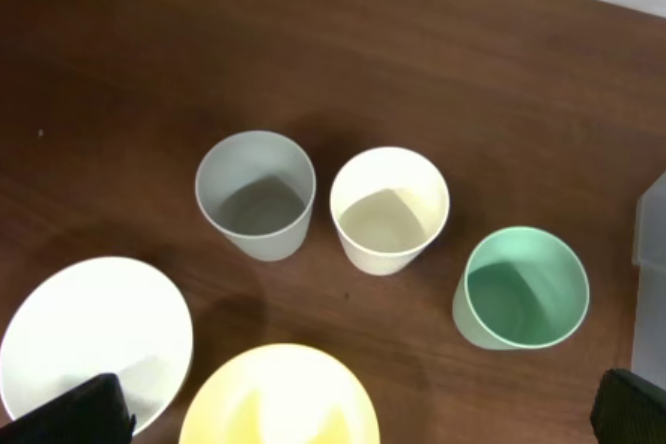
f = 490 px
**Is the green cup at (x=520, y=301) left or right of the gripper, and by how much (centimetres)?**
Right: 11.8 cm.

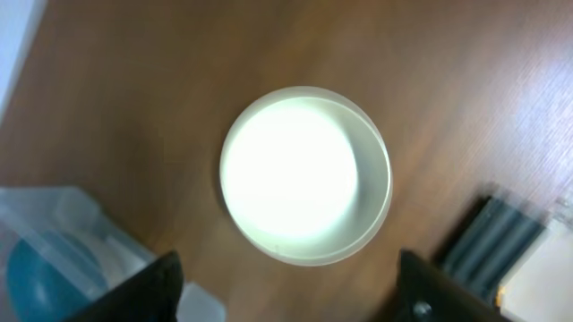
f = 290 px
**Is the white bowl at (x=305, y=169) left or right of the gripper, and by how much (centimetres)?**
Right: 2.7 cm.

